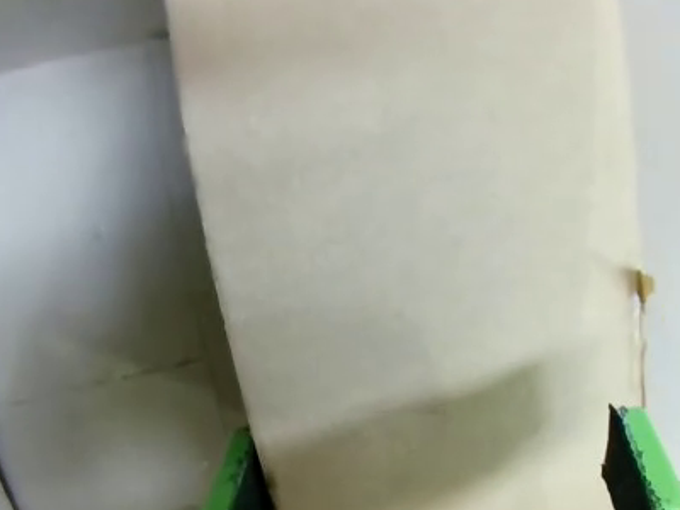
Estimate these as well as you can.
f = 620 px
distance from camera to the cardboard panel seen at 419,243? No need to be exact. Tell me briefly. Around 141 mm.
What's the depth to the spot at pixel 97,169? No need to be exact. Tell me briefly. Looks like 211 mm.
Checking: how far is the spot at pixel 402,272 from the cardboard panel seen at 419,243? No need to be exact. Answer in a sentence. It's about 8 mm.
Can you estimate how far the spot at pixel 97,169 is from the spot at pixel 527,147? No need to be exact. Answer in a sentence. I'd say 148 mm.
